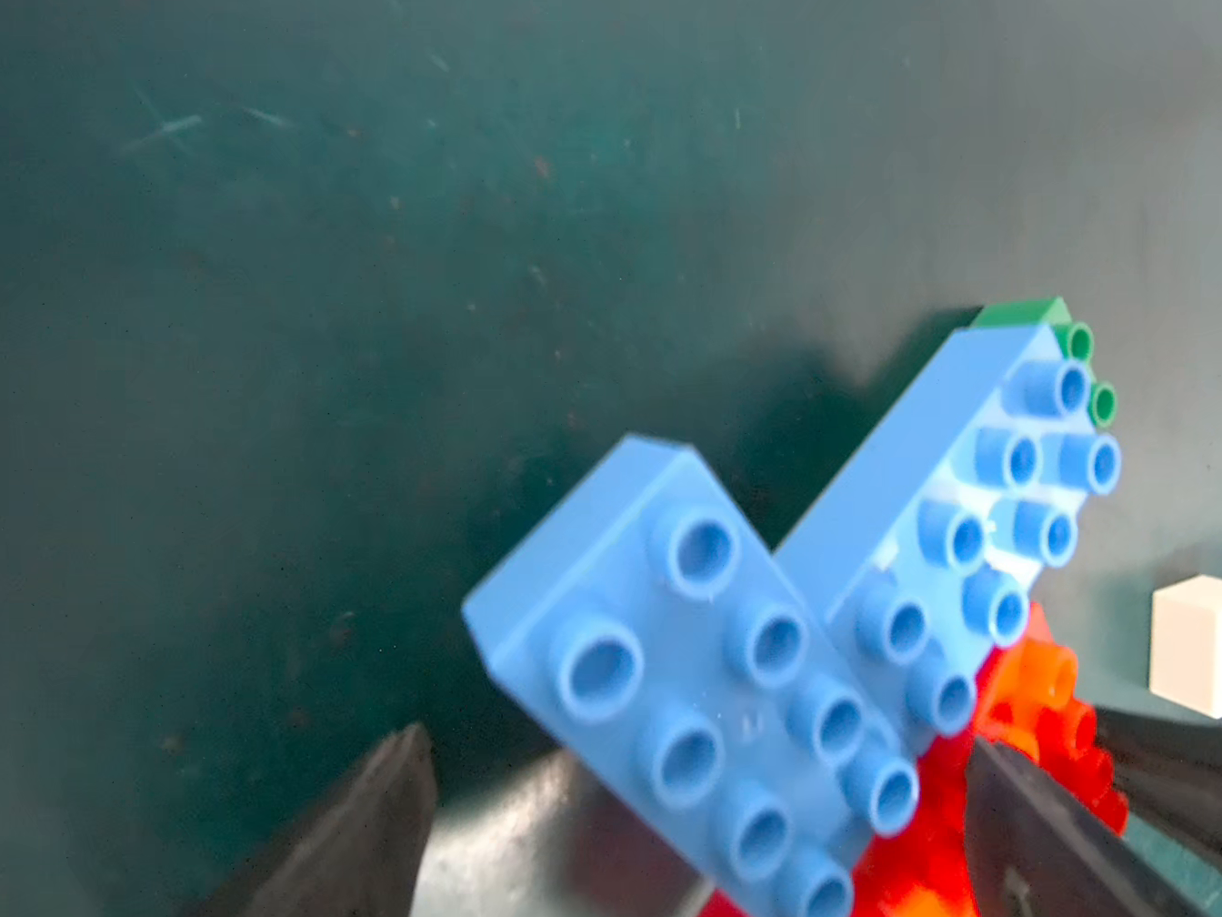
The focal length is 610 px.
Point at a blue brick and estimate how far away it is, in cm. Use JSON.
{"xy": [644, 626], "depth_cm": 7.3}
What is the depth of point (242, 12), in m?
0.079
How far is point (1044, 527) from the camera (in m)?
0.109
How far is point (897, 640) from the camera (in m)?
0.093
